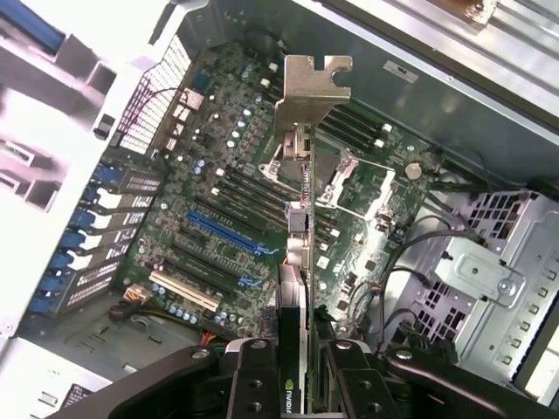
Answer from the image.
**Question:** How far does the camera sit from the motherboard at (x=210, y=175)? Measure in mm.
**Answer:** 404

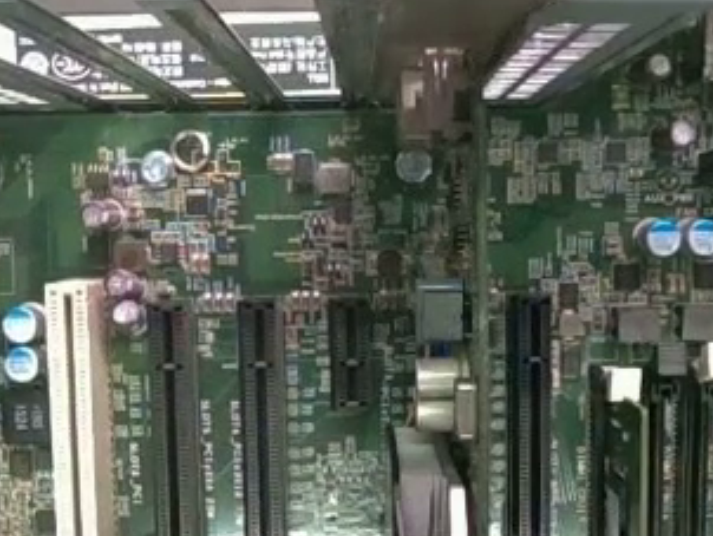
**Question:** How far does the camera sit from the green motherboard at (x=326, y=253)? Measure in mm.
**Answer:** 216

